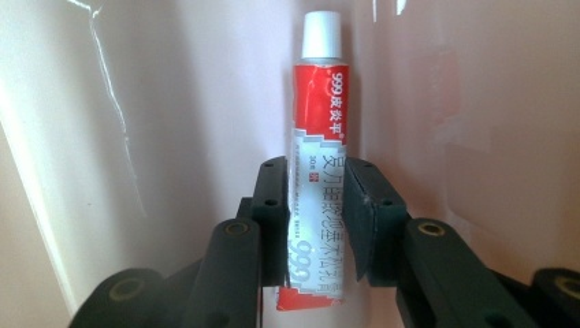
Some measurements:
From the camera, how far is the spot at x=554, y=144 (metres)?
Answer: About 0.141 metres.
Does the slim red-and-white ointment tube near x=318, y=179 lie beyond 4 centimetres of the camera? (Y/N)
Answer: Y.
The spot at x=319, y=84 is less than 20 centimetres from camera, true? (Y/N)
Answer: Y.
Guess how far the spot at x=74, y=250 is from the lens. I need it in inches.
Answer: About 5.3 inches.
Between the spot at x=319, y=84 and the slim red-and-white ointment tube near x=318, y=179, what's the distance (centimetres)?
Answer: About 3.0 centimetres.
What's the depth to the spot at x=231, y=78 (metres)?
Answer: About 0.122 metres.
